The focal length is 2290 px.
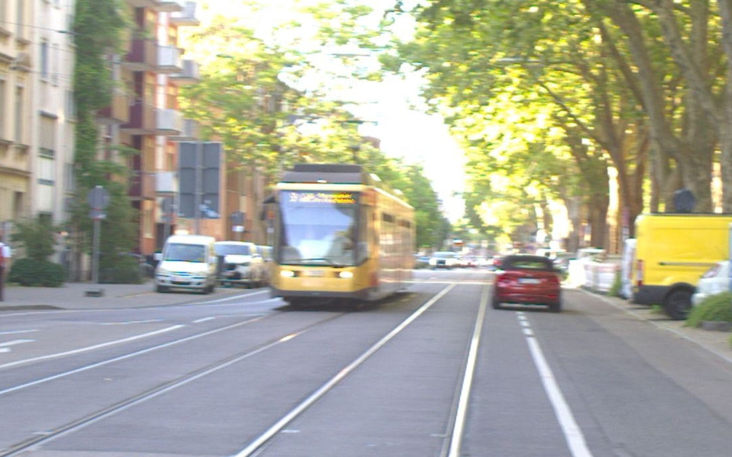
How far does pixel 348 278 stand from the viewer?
5339 centimetres

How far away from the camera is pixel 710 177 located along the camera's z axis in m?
67.5

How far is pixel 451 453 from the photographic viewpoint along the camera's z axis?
17.3m

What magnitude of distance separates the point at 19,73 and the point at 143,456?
5607 centimetres

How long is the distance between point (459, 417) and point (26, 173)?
52.9 meters

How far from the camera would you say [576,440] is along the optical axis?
18721mm

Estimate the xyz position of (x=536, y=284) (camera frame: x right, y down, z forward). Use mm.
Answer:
(4285, 1401, 57715)

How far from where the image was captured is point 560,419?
2089cm

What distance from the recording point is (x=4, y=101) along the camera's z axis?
227 feet

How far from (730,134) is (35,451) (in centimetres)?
5285

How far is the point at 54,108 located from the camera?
76378mm

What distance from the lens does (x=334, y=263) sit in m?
53.6

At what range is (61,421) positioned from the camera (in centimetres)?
1929

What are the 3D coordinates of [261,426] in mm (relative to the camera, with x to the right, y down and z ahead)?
(-881, 1667, 19371)

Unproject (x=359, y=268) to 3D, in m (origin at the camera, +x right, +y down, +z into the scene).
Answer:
(-0.16, 0.93, 53.52)
